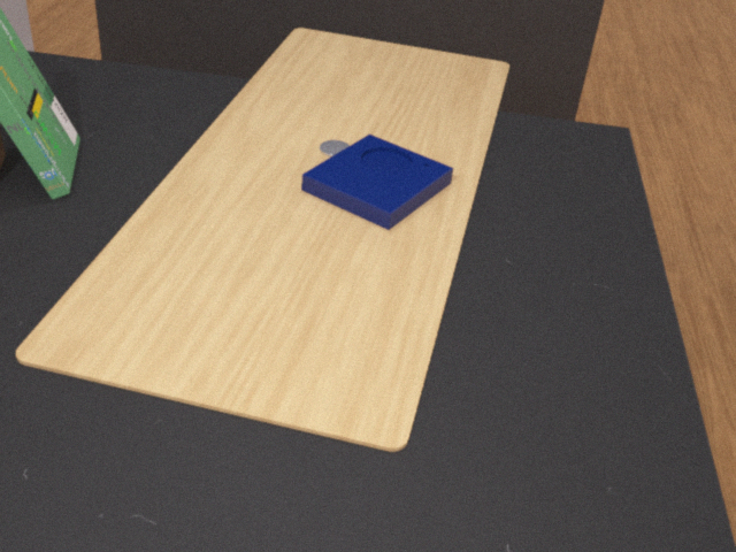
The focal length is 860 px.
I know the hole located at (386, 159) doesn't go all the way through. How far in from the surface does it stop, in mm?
3

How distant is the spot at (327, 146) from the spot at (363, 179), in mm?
75

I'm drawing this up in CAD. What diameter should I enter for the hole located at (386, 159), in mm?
39

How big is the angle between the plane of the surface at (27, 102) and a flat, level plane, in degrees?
68

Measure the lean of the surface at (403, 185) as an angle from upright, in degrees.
90

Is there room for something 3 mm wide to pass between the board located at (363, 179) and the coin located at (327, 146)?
Yes

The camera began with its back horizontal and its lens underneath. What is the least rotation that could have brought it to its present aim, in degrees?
53

